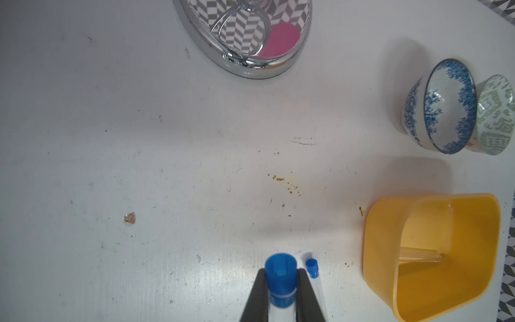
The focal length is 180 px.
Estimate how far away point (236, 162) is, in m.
0.213
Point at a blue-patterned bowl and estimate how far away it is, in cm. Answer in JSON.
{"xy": [438, 110], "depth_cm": 30.1}
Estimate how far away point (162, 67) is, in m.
0.184
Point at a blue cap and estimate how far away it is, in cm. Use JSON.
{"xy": [281, 263], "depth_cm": 9.0}
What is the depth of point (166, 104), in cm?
18.6
